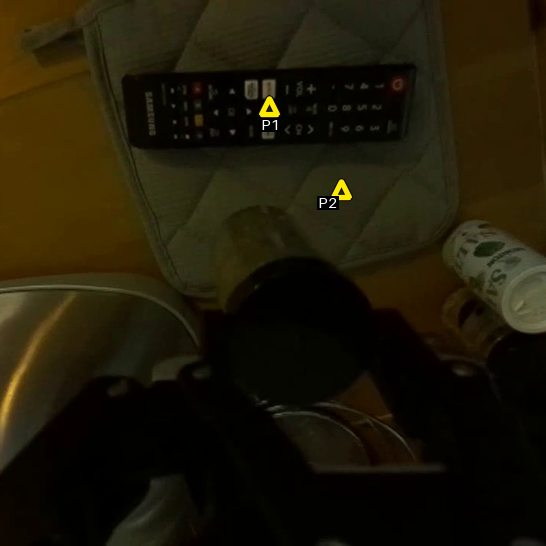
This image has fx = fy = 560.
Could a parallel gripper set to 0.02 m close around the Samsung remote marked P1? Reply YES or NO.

NO

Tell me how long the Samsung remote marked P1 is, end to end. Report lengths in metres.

Roughly 0.17 m

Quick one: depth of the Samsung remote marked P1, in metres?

Roughly 0.33 m

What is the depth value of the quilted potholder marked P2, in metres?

Roughly 0.37 m

